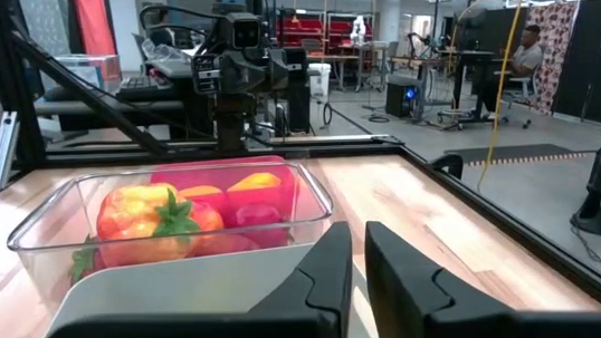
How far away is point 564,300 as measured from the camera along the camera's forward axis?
1.116ft

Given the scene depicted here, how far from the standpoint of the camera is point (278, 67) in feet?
1.77

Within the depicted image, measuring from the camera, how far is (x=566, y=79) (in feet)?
15.06

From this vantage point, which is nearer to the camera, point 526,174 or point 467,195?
point 467,195

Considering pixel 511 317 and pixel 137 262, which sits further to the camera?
pixel 137 262

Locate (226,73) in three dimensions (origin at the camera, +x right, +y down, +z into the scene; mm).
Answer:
(-108, -141, 542)

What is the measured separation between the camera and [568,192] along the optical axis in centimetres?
287.3

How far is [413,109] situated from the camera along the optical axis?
15.089 feet

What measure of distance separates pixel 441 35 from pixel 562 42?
5.150 feet

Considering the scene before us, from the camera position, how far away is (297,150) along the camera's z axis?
785 millimetres

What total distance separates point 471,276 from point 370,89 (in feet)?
16.60

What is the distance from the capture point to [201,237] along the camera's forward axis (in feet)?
0.91

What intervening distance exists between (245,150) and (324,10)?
14.912 feet

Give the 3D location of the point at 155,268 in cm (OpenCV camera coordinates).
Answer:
(-10.5, 7.3, 26.8)

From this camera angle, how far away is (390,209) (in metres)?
0.54

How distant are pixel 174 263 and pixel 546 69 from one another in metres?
5.84

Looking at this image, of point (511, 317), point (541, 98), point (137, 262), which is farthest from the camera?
point (541, 98)

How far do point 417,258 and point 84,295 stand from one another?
25.3 centimetres

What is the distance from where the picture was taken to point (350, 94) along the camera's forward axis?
521.2cm

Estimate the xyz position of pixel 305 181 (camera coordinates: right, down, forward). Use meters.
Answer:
(0.006, 0.013, 0.381)

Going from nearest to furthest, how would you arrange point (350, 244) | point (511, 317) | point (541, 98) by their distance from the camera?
point (511, 317), point (350, 244), point (541, 98)

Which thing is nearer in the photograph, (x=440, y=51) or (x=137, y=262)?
(x=137, y=262)

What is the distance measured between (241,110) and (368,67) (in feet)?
15.76
